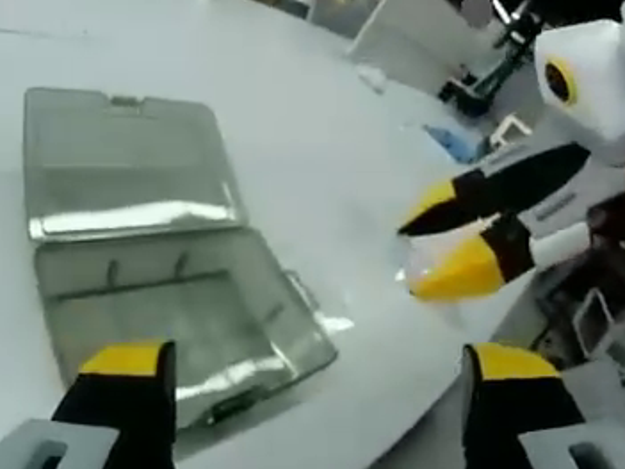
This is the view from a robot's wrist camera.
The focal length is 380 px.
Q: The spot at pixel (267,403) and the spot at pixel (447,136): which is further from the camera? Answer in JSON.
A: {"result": "spot at pixel (447,136)"}
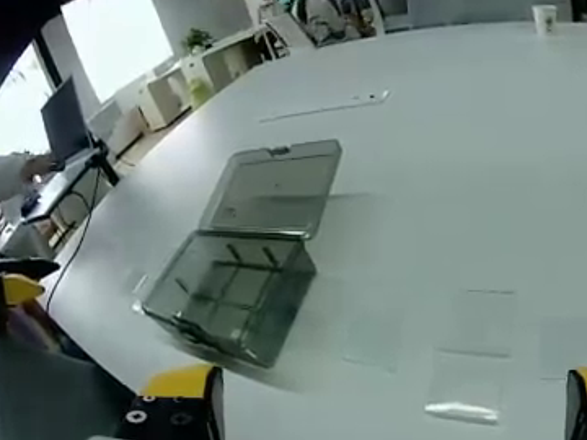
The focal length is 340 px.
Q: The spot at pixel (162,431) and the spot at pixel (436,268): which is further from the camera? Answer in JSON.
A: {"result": "spot at pixel (436,268)"}
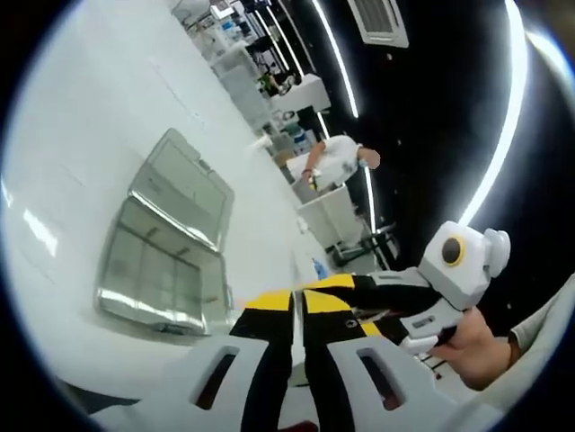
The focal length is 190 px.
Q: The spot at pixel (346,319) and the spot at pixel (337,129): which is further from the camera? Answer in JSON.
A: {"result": "spot at pixel (337,129)"}
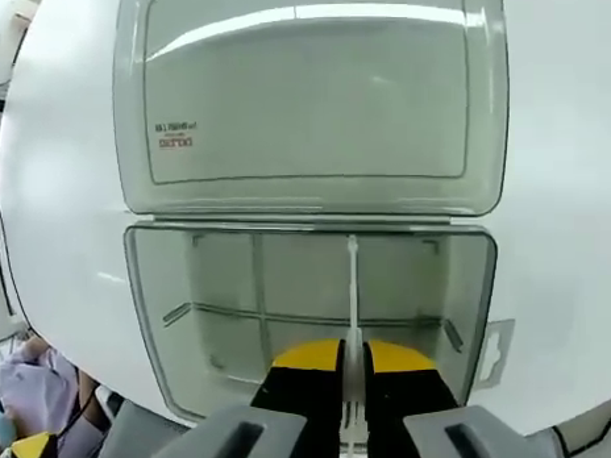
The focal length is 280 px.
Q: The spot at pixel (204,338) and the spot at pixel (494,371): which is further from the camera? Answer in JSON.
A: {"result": "spot at pixel (204,338)"}
